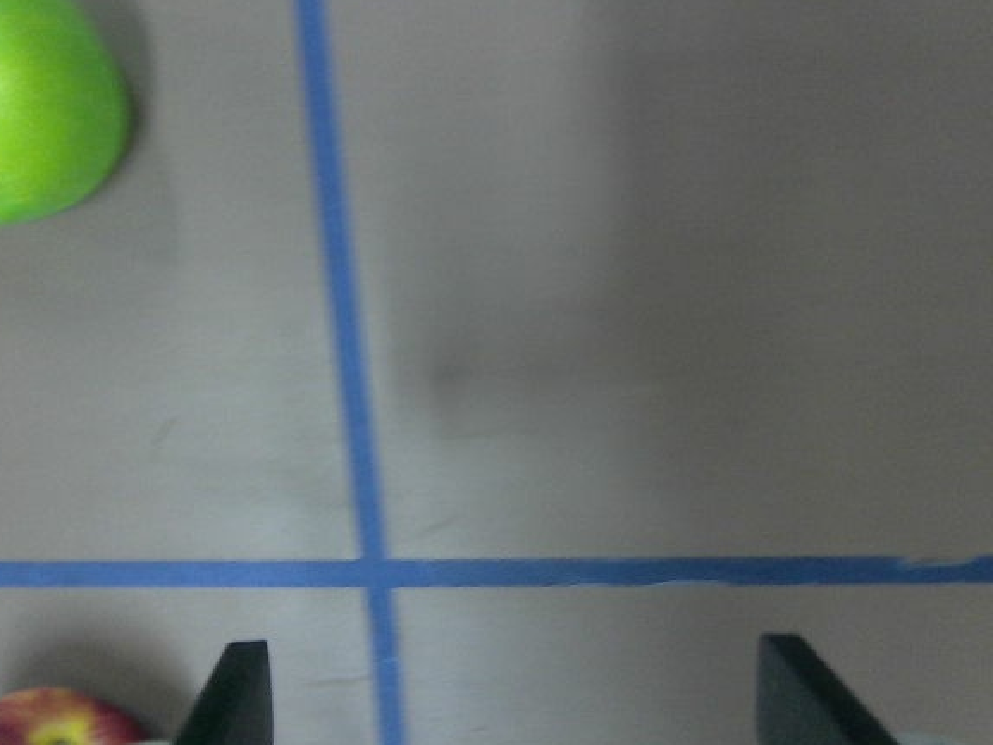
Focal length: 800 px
<question>Before grasping, in my camera's picture, do I need to go up or down to point straight at the red apple at (42, 732)?</question>
<answer>Down</answer>
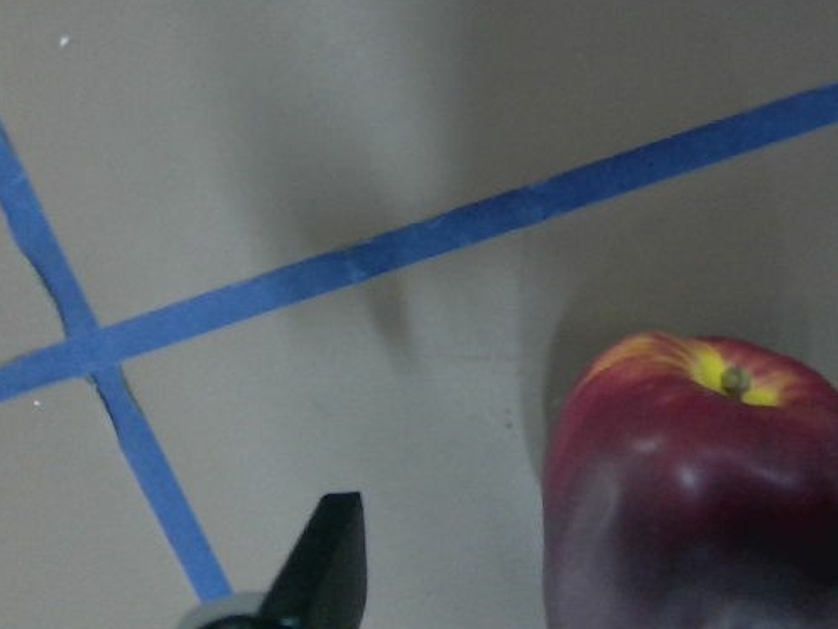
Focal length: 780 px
<question>Before grasping, in my camera's picture, do I need to go up or down to point straight at the red apple?</question>
<answer>Up</answer>
